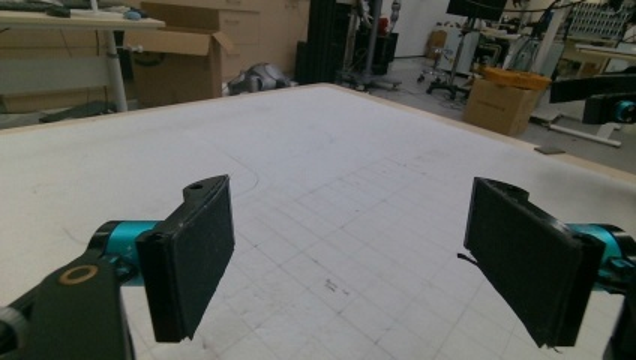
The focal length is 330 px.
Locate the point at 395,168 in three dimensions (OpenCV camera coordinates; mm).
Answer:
(81, -10, 337)

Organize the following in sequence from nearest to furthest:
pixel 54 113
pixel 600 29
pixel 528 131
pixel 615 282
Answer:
pixel 615 282, pixel 54 113, pixel 528 131, pixel 600 29

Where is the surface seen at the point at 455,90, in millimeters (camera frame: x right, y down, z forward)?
(1493, -950, 3488)

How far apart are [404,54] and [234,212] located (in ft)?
16.710

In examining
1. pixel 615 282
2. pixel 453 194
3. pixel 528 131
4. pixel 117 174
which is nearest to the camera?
pixel 615 282

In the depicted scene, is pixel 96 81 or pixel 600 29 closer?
pixel 96 81

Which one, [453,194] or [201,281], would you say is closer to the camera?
[201,281]

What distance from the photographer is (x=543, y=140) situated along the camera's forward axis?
8.114 feet

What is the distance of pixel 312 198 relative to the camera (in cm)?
26.6

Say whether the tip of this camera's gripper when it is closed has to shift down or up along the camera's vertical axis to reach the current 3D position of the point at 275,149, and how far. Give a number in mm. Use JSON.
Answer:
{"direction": "up", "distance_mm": 38}

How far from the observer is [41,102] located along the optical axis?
6.266 ft

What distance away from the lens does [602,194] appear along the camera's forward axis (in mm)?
333

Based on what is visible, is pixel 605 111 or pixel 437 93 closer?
pixel 605 111

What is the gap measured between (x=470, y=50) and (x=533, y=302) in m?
4.348

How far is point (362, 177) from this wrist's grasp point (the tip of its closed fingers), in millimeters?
199

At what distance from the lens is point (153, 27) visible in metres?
1.341

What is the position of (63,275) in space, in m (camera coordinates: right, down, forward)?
(-0.047, 0.018, 0.060)

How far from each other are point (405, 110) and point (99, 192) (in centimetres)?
47.2

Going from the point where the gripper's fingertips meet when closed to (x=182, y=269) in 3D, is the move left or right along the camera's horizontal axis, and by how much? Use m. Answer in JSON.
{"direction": "left", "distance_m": 0.039}

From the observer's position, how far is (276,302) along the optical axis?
0.562 ft

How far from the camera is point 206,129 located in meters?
0.379

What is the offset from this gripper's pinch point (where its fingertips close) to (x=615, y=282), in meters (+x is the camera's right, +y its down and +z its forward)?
(0.051, 0.015, -0.046)

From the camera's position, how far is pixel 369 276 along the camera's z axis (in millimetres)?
193

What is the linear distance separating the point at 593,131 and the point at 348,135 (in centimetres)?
334.2

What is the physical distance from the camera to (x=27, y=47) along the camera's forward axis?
1.512 metres

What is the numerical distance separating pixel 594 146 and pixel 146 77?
330.7 centimetres
